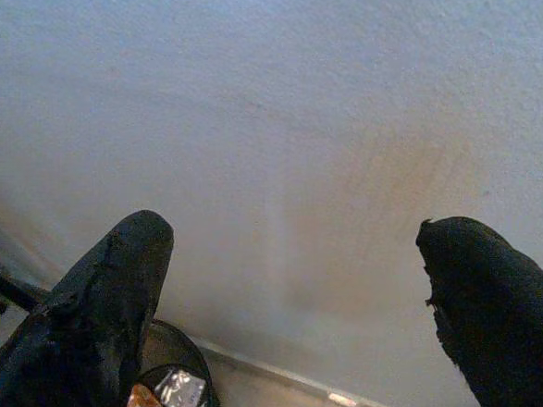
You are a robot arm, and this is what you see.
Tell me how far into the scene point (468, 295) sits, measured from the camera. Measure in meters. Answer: around 0.080 m
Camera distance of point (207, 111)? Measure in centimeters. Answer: around 22.3 cm
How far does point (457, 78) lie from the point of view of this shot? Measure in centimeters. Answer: around 15.8 cm
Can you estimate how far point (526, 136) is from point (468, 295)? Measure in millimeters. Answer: around 127 mm
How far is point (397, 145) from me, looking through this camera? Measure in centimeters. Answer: around 19.8 cm
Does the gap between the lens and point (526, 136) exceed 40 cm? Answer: no
